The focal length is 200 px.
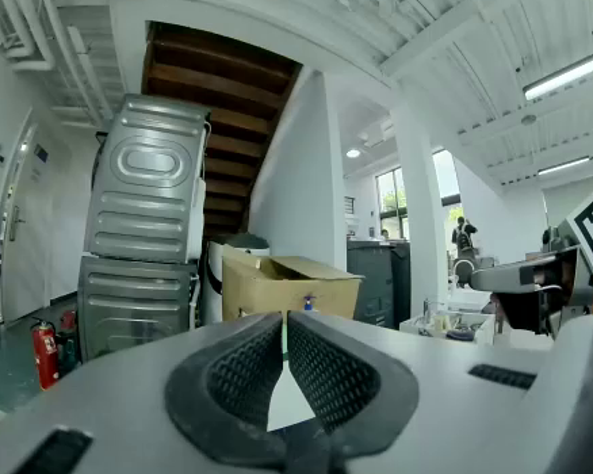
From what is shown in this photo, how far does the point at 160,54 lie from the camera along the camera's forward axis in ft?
3.301

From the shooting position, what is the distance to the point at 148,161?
2.537ft

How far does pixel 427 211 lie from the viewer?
155.8 cm

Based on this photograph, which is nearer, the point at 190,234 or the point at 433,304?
the point at 190,234

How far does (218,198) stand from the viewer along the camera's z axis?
239.6 cm

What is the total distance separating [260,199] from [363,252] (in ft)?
4.843

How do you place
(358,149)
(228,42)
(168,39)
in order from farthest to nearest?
(358,149) → (228,42) → (168,39)

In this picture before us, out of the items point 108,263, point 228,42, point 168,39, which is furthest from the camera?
point 228,42

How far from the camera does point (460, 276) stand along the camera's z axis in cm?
197.2

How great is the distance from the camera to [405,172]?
5.695 feet

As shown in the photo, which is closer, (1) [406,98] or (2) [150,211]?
(2) [150,211]

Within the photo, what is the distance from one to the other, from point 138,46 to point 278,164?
163.6 centimetres

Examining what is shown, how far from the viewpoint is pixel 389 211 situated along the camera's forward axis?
15.024 feet

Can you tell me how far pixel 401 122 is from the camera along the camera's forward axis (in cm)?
172.6

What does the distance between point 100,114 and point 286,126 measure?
2332 mm

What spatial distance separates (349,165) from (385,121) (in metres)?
1.478

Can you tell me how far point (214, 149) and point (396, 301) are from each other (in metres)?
2.197

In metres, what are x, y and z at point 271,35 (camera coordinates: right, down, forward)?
(-0.147, -1.370, 1.008)

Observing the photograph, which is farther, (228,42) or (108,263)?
(228,42)

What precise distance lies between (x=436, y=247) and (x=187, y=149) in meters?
1.847

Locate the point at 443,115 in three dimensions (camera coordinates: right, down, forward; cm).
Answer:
(199.6, -155.1, 214.3)

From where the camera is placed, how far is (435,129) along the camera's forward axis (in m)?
2.209

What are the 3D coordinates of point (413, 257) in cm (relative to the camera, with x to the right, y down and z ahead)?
(101.0, 19.5, 166.1)
